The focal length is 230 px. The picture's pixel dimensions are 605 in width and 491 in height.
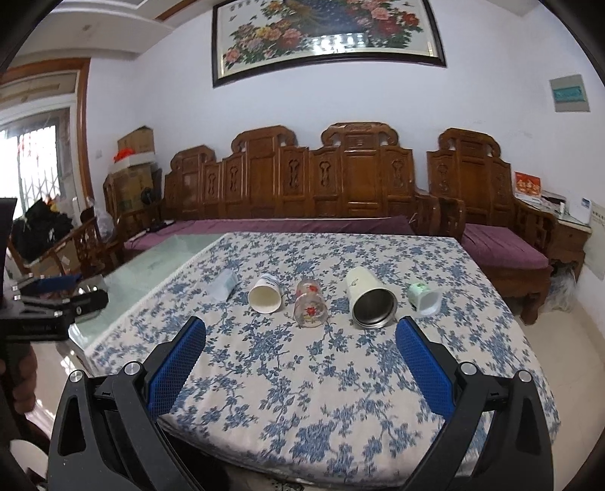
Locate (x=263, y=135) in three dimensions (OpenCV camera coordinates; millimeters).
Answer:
(-277, -879, 1546)

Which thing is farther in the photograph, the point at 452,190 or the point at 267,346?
the point at 452,190

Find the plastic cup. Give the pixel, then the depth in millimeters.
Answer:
[223, 285], 588 millimeters

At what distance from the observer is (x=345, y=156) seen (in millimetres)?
1444

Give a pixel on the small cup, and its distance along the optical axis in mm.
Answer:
(425, 298), 422 mm

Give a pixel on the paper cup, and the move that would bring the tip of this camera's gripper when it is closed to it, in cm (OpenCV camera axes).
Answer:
[266,298], offset (-7.8, 6.0, 36.8)

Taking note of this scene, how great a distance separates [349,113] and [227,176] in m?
1.04

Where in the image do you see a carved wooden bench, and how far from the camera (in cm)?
[303,181], 155.5 cm

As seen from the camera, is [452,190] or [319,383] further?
[452,190]

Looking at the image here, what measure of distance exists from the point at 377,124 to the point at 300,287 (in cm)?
133.9

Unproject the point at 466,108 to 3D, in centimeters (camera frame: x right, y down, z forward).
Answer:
(116.3, -102.5, 107.7)

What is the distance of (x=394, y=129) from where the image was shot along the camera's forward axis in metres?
1.32

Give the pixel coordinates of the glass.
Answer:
(310, 308)

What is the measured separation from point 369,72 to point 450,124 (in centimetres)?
66.4

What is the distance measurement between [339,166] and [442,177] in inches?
28.19

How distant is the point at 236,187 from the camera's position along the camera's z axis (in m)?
1.71

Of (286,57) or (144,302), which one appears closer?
(144,302)

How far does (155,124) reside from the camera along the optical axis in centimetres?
175.9

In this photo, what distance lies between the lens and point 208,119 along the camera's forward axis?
162.4 cm

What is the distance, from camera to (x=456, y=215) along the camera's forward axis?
2.785ft

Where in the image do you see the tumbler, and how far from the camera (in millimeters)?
(373, 302), 445 millimeters

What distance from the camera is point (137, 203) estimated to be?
66.44 inches

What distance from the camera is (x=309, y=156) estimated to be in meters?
1.51
